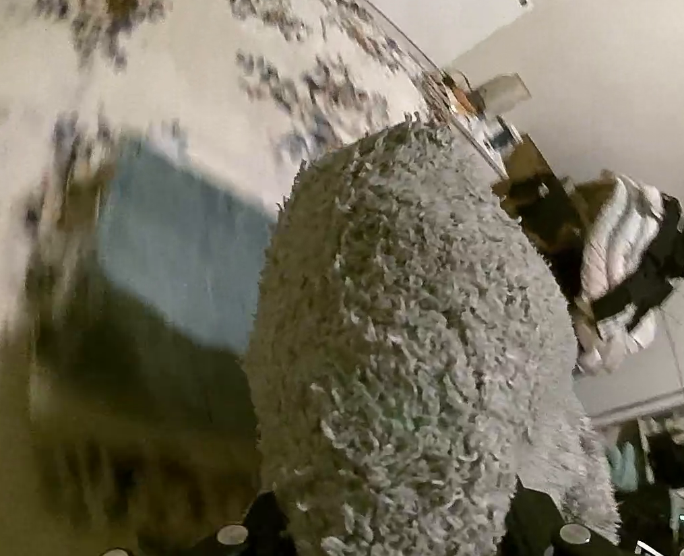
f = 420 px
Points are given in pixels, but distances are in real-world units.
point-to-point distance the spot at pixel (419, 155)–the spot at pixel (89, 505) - 0.297 m
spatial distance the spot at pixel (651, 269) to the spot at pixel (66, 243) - 2.215 m
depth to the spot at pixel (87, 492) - 0.228 m
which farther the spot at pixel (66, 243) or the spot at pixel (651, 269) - the spot at pixel (651, 269)
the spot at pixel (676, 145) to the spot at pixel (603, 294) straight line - 1.294 m
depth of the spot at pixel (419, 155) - 0.118 m
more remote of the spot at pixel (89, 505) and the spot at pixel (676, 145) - the spot at pixel (676, 145)
